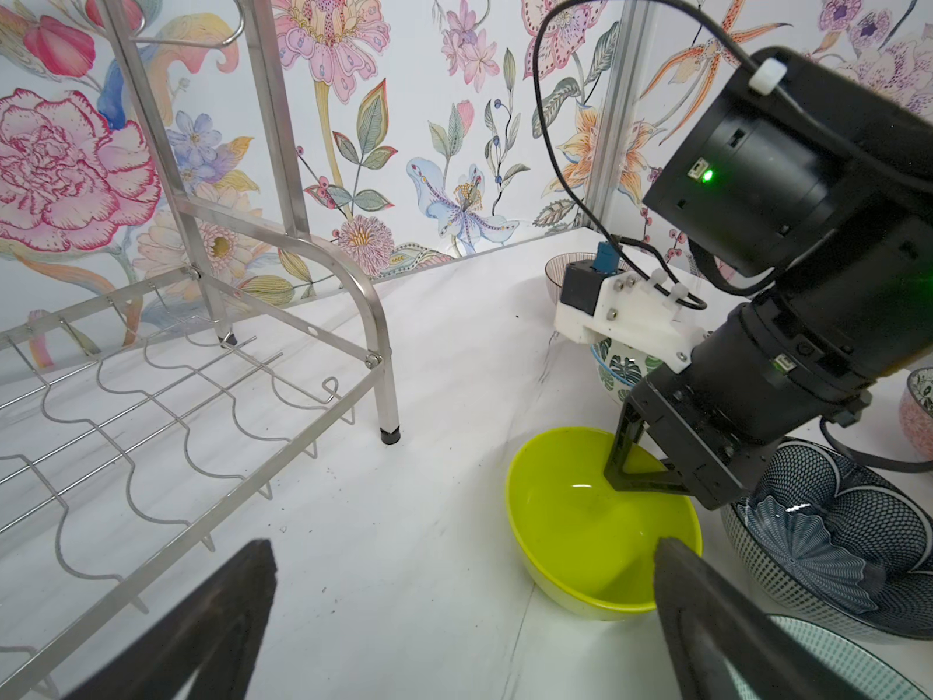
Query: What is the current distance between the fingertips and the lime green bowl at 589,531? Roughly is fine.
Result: 21cm
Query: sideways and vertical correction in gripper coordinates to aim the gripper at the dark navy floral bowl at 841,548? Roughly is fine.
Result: right 25cm, down 14cm
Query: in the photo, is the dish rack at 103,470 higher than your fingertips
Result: yes
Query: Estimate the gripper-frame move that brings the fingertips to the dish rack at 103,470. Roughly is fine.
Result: left 28cm, down 13cm, forward 17cm
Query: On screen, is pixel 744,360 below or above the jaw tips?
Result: above
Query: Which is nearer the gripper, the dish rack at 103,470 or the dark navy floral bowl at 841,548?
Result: the dark navy floral bowl
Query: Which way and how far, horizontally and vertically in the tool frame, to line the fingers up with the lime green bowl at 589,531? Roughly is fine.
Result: right 9cm, down 14cm
